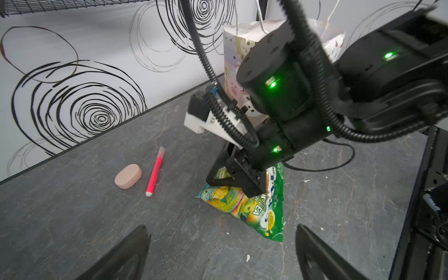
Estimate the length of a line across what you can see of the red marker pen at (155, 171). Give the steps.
Real size ≈ 13.2 cm
Edges: (148, 196), (163, 147)
Size in the image = √((163 − 148)² + (196 − 147)²) = 51 px
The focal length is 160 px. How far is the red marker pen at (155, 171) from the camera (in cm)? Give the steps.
Depth = focal length × real size / size in the image = 160 × 13.2 / 51 = 41.4 cm
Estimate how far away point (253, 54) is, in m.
0.159
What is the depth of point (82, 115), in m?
0.478
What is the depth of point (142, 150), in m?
0.456
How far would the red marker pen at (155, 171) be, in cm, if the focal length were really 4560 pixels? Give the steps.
Depth = focal length × real size / size in the image = 4560 × 13.2 / 51 = 1180.2 cm
